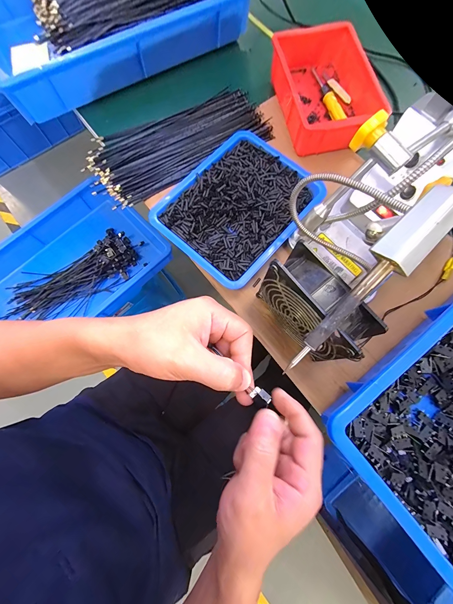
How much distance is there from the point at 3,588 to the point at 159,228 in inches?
14.15

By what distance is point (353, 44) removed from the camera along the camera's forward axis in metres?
0.43

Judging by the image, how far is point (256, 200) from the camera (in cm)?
37.7

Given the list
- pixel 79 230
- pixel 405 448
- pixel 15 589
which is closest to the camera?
pixel 15 589

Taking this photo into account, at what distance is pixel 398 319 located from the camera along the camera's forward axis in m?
0.35

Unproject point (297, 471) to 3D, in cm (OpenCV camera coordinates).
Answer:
(5.6, 13.4, 20.7)

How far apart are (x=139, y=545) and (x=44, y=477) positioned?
0.497 ft

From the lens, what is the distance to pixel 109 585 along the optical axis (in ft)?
0.83

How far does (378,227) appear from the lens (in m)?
0.23

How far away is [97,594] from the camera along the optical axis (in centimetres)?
23.5

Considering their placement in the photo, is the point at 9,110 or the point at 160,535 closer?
the point at 160,535

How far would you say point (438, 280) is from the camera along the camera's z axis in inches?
14.67

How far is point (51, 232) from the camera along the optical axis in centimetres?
66.7

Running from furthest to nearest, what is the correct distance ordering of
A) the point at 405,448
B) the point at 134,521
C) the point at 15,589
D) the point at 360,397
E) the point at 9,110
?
the point at 9,110
the point at 134,521
the point at 405,448
the point at 360,397
the point at 15,589

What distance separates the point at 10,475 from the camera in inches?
9.13

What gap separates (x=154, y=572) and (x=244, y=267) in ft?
1.31

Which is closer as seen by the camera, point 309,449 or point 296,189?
point 309,449

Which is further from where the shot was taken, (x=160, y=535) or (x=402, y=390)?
(x=160, y=535)

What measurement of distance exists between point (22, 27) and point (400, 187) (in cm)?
79.4

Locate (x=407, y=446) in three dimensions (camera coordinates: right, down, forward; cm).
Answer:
(20.6, 16.5, 29.7)

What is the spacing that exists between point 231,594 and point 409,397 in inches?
10.74

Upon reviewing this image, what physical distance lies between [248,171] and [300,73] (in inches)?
10.21

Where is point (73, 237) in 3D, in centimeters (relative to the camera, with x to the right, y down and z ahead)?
(-41.9, -17.8, 71.5)
